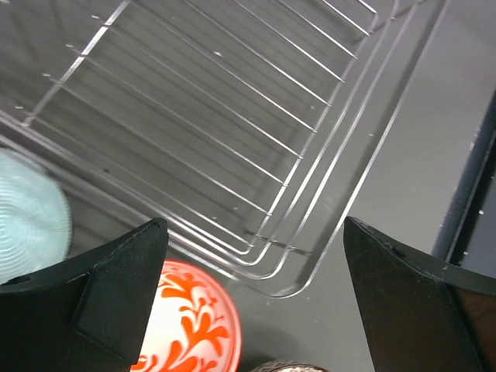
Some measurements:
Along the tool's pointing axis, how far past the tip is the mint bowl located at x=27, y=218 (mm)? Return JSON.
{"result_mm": 45}
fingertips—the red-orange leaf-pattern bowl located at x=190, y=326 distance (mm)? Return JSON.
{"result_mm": 143}
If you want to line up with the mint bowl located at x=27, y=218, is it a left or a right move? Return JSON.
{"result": "left"}
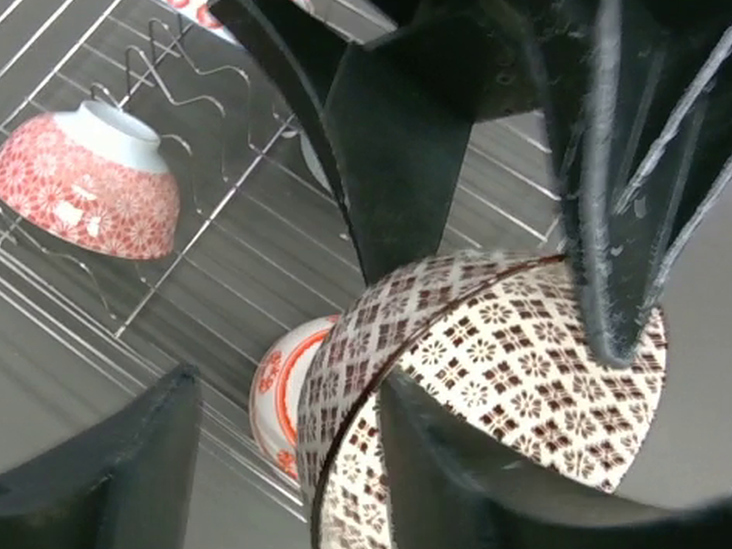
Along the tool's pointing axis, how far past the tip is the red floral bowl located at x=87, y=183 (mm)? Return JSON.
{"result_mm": 169}
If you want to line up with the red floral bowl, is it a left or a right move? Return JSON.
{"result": "left"}
